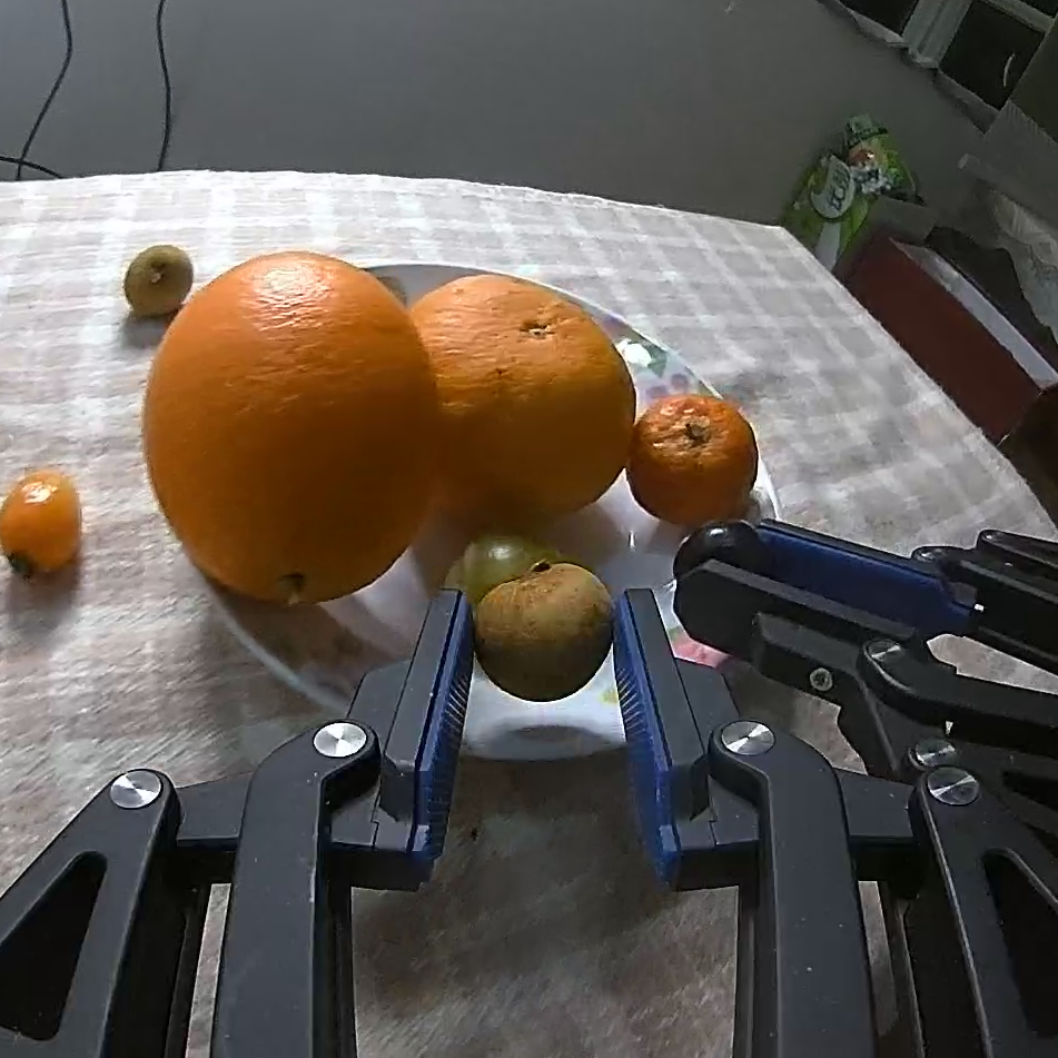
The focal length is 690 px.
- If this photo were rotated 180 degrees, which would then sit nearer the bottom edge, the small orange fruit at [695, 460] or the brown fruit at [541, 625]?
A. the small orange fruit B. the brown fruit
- A.
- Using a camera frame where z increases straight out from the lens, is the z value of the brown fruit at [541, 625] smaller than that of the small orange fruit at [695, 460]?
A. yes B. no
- A.
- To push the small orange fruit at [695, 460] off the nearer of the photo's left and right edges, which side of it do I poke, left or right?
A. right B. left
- B.
